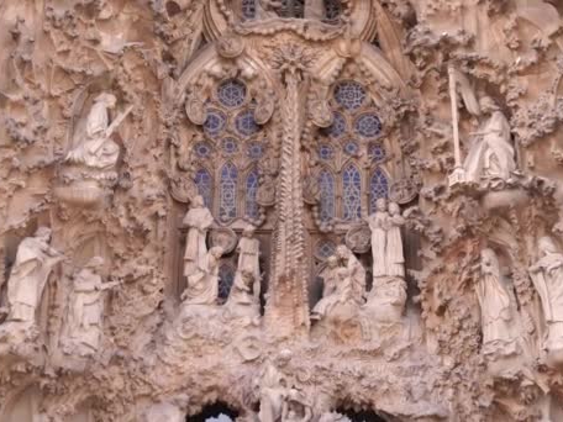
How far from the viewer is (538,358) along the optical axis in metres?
9.48

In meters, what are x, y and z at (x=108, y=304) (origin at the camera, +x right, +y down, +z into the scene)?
(-1.60, 0.86, 10.16)

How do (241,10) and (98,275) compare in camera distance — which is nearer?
(98,275)

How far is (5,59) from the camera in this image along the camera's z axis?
989 cm

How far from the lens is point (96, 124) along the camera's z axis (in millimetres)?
10126

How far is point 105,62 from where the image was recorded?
1030cm

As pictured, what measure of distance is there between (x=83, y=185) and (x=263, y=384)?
7.87 ft

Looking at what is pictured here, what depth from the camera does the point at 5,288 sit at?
9513mm

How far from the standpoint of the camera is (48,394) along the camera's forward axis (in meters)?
9.61

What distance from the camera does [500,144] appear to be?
10.0 metres

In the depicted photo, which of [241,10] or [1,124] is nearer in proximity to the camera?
[1,124]

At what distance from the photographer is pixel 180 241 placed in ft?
36.4

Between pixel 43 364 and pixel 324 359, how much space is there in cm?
260

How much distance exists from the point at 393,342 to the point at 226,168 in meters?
2.59

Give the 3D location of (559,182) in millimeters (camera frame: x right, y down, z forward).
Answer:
(2481, -259, 9754)

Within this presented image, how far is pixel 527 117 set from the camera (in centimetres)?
993

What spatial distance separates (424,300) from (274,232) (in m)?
1.60

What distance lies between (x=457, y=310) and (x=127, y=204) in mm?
3234

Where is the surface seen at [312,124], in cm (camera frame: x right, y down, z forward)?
(33, -91, 1150)

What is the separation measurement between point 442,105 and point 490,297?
205 centimetres

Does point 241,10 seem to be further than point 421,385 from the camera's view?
Yes
